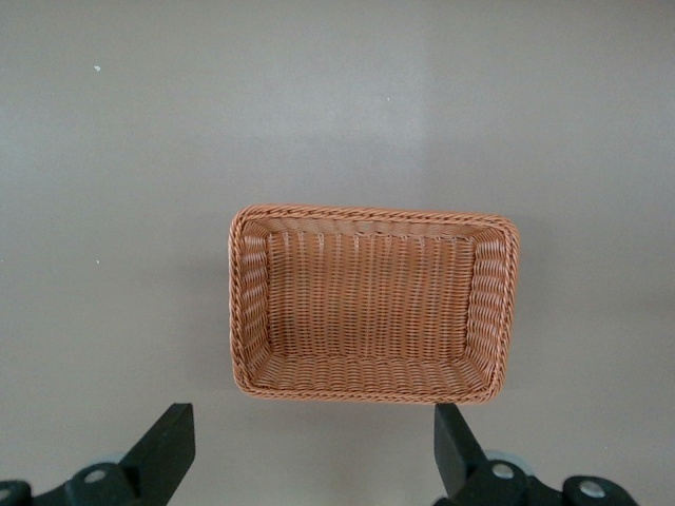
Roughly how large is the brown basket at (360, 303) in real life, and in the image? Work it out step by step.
Actual size: about 33.7 cm
Edge pixels: (230, 299), (512, 310)
Size in the image = sqrt((512 - 230)^2 + (310 - 299)^2) = 282 px
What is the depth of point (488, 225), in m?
0.473
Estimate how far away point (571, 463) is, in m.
0.600
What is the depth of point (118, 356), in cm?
56.1
